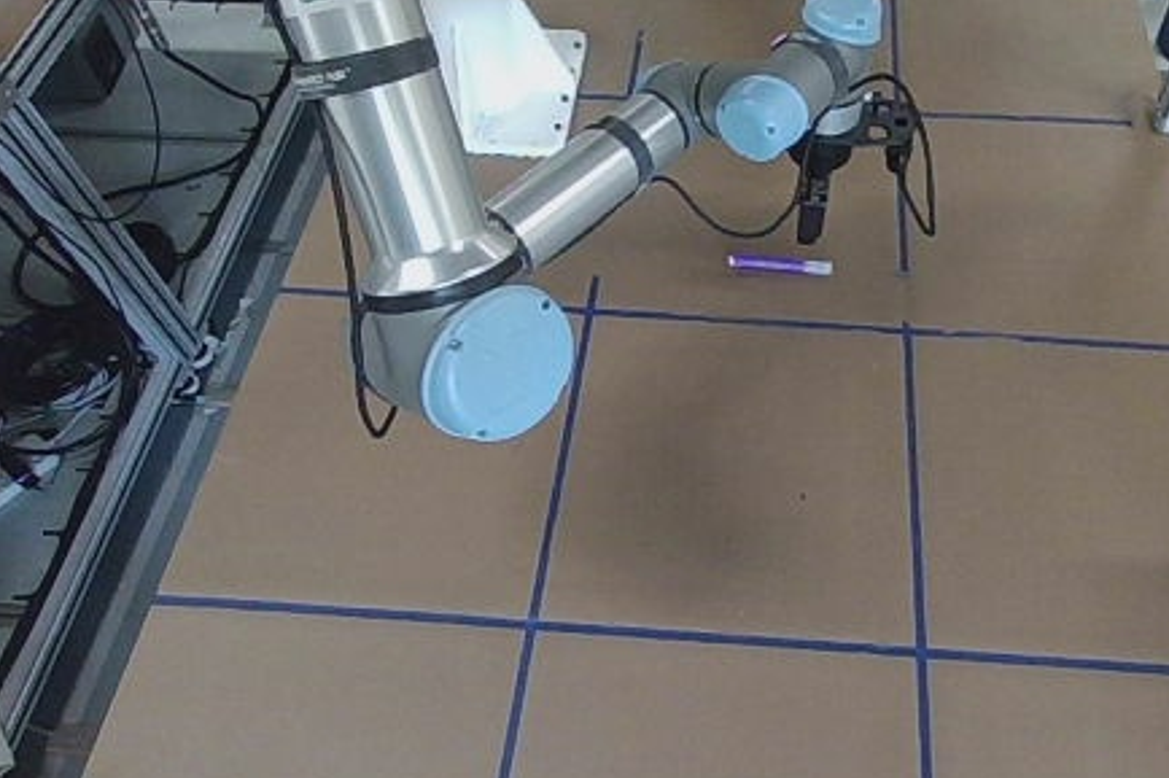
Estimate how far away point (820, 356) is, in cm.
121.8
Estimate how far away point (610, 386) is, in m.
1.190
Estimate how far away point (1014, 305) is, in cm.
126.3
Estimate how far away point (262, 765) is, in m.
0.947
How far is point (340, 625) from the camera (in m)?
1.025
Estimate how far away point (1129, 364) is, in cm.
121.5
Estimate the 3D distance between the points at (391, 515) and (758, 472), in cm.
40.7
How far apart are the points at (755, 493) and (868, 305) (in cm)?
30.5
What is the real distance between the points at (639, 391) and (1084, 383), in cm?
53.4
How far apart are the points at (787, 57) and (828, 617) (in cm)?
56.1
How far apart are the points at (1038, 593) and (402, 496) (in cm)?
69.7
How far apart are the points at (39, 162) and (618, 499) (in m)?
1.256
